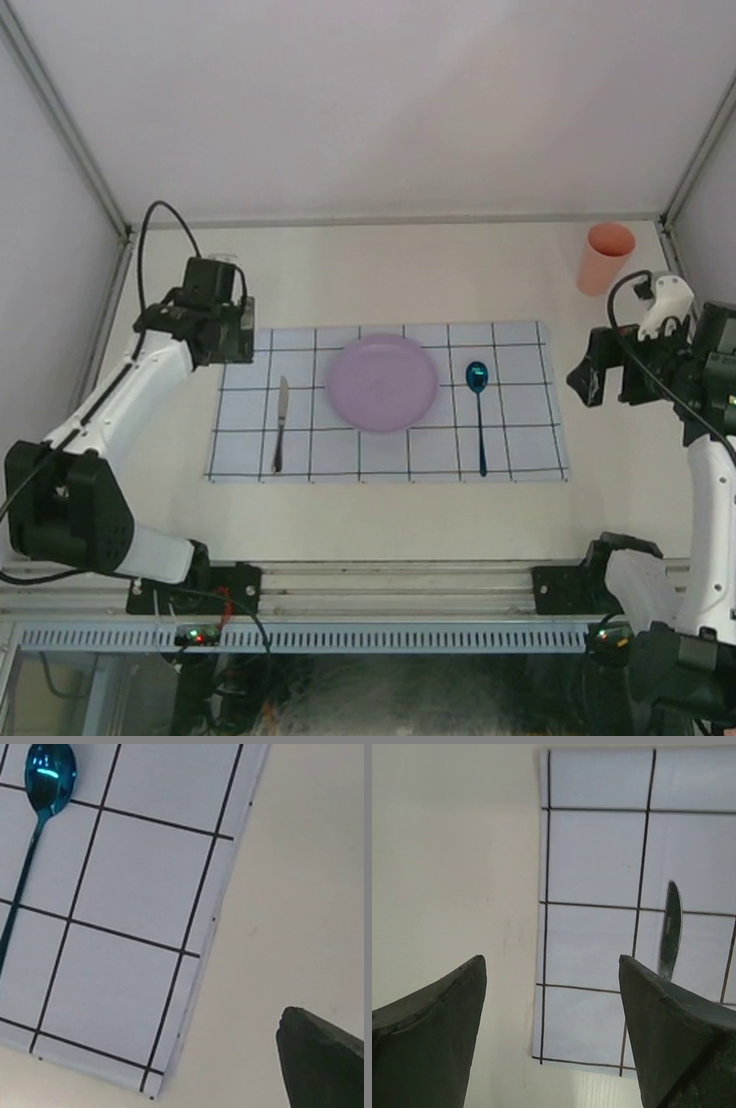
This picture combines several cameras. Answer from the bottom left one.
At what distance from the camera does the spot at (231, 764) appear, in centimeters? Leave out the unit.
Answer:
38.0
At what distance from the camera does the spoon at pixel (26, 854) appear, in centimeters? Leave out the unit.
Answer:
38.5
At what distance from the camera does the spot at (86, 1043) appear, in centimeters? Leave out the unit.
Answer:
36.9
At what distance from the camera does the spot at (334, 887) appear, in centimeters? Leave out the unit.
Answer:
36.6
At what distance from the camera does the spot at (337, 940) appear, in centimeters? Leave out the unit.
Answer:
36.3
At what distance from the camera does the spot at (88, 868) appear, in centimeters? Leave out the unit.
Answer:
38.1
